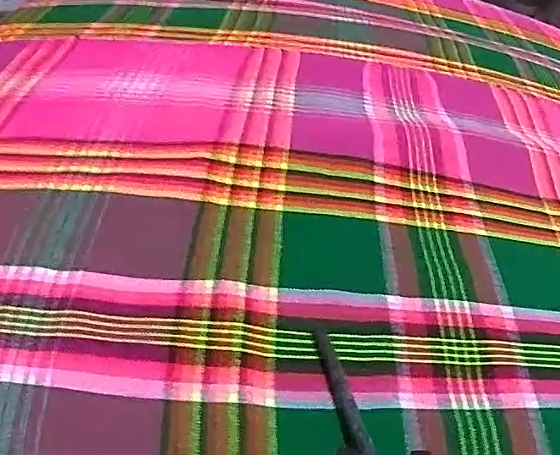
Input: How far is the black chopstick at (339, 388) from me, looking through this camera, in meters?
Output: around 0.13 meters
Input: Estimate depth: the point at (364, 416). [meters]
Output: around 0.13 meters
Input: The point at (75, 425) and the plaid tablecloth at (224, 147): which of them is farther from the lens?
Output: the plaid tablecloth at (224, 147)
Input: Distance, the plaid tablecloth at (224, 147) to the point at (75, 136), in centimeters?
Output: around 6 centimeters
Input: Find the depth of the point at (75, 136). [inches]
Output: around 8 inches
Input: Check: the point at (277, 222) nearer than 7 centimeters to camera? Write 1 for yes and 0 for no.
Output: 0
